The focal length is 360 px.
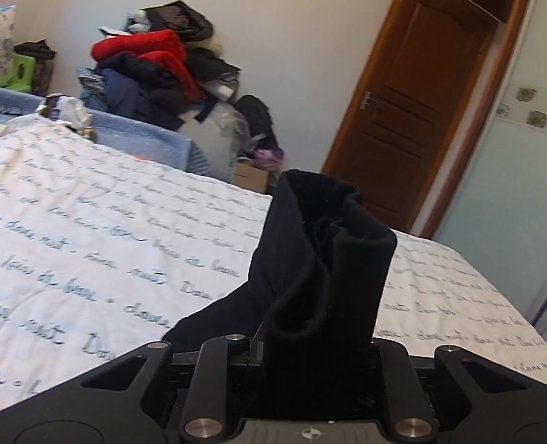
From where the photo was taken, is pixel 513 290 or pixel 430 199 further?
pixel 430 199

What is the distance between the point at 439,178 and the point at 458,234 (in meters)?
1.31

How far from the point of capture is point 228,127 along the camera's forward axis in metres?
2.04

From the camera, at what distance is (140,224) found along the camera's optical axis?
0.51 m

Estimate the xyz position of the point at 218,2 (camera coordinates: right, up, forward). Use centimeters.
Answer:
(-41.2, 151.2, 214.5)

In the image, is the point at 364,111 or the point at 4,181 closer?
the point at 4,181

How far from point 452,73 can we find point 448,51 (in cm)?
18.3

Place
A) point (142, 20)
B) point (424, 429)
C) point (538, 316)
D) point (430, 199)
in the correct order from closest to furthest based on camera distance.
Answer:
point (424, 429) < point (538, 316) < point (142, 20) < point (430, 199)

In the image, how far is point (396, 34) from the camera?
7.485 feet

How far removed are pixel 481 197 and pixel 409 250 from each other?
0.84m

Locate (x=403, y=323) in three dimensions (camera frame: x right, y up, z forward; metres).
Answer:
(0.186, -0.146, 0.483)

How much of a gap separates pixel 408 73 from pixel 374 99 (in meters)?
0.34

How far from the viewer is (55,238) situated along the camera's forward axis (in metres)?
0.40

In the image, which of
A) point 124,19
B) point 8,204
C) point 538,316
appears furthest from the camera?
point 124,19

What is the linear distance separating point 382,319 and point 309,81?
2.25 meters

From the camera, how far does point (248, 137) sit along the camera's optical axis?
217.6 cm

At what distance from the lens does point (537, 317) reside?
88.1cm

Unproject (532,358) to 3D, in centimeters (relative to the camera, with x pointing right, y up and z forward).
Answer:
(44.5, -23.2, 47.3)

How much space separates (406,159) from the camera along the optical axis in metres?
2.63

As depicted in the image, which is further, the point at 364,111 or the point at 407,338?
the point at 364,111

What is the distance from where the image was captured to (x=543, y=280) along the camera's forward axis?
90.9cm

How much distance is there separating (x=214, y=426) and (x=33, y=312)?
1.047 ft

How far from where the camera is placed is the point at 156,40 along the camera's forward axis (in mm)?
1635
